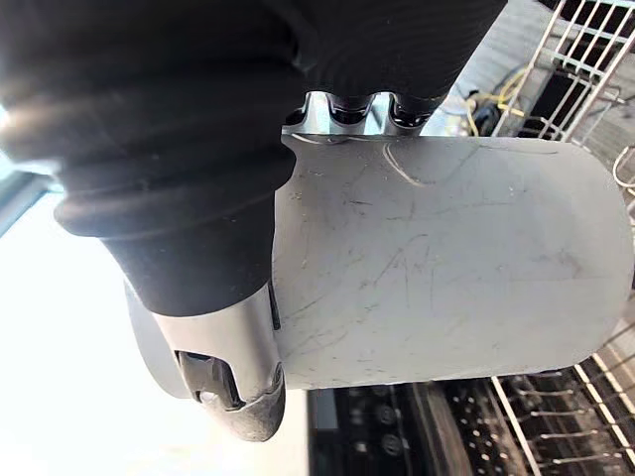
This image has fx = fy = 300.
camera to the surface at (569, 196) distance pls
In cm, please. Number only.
9.1

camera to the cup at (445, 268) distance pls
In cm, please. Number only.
8.2

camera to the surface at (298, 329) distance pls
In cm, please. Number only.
8.0

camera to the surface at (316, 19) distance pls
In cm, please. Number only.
5.1

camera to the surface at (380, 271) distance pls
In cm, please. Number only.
8.0

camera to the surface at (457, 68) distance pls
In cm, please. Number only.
7.5

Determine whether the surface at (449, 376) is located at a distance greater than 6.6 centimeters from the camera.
Yes.

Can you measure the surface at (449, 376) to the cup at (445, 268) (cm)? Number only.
3.9

